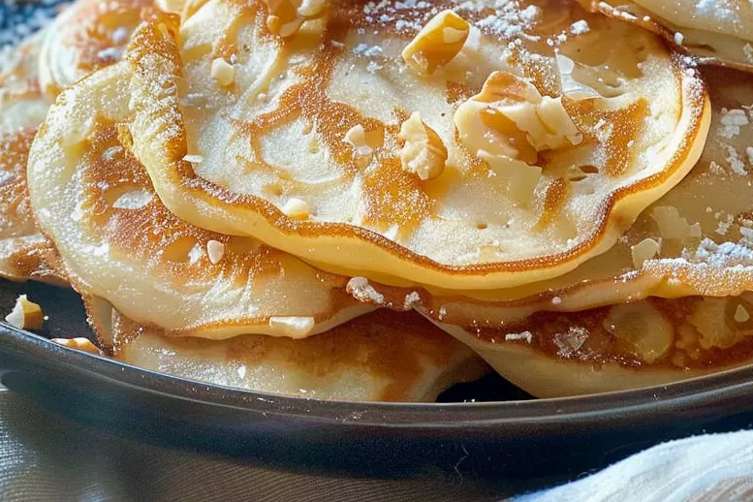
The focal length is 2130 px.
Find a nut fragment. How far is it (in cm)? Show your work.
Position in the image: (513, 120)
Edge pixels: (455, 113), (577, 129)
Span in the image = √((577 − 455)² + (129 − 113)²) = 123 px
Physical span ≈ 2.1 cm
Depth = focal length × physical span / span in the image = 2130 × 2.1 / 123 = 36.4 cm
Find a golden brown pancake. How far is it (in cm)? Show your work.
Position in the image: (412, 111)
Edge pixels: (135, 79), (701, 139)
Span in the image = √((701 − 135)² + (139 − 79)²) = 569 px
Physical span ≈ 10.0 cm
Depth = focal length × physical span / span in the image = 2130 × 10.0 / 569 = 37.4 cm
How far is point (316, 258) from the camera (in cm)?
35.5
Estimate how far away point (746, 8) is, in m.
0.384
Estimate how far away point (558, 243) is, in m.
0.354
